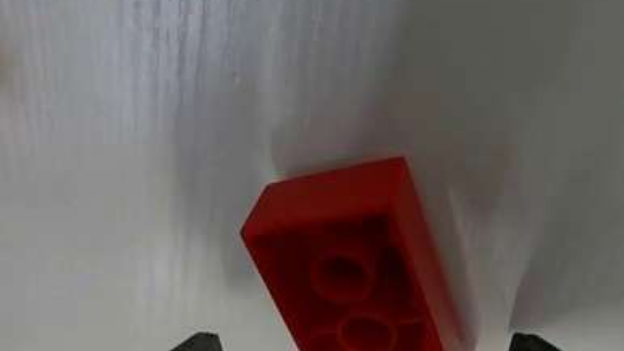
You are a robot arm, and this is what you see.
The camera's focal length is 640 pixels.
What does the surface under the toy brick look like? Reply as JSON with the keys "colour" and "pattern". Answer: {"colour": "pale grey or white", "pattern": "faint streaks like wood grain"}
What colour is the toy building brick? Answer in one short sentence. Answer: The brick is red.
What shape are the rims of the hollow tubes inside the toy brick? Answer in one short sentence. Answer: The rims of the tubes are round.
